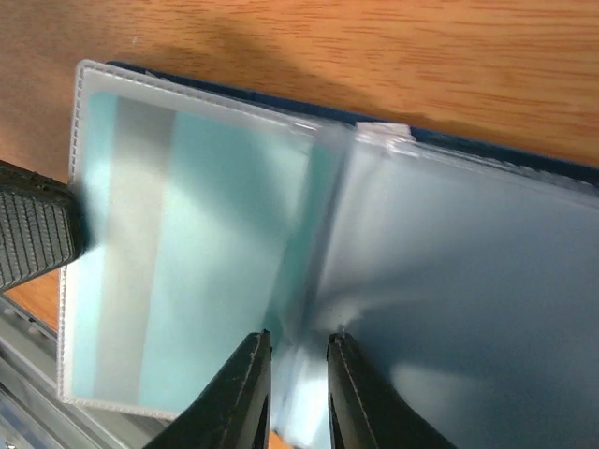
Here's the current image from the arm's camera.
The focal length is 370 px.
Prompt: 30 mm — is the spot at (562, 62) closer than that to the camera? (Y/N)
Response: N

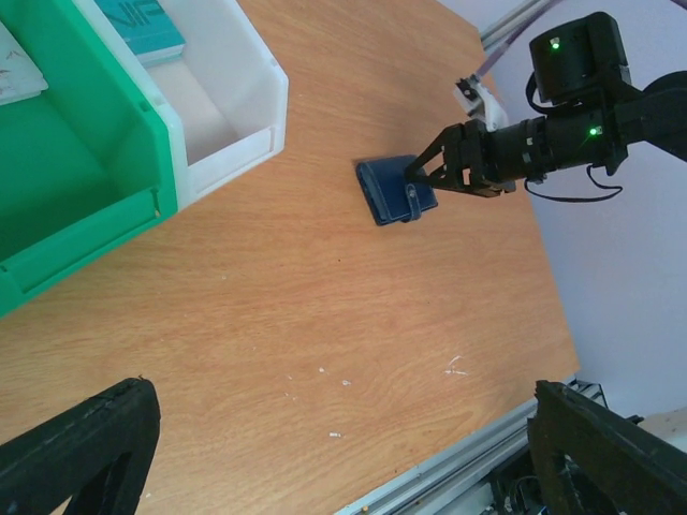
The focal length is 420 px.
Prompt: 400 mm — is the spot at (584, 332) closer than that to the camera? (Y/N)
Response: N

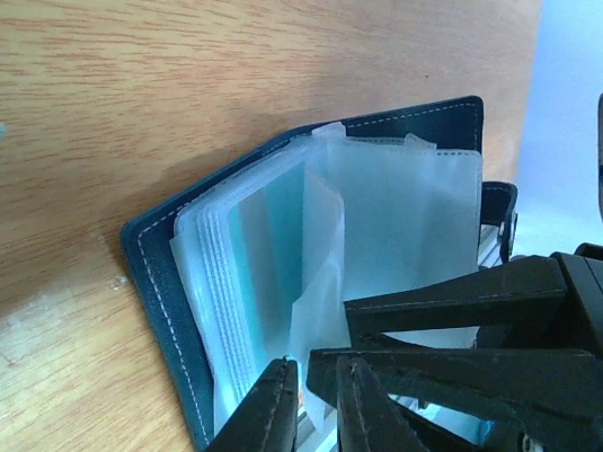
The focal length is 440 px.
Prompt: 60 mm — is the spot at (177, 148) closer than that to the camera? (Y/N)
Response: N

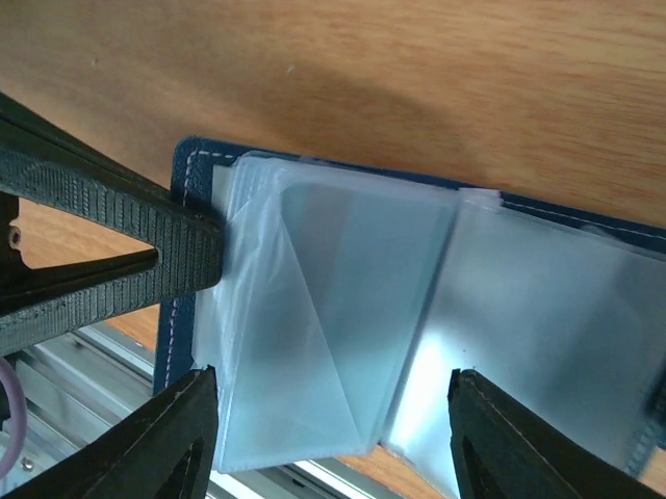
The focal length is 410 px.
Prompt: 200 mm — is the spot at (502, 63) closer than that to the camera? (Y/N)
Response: Y

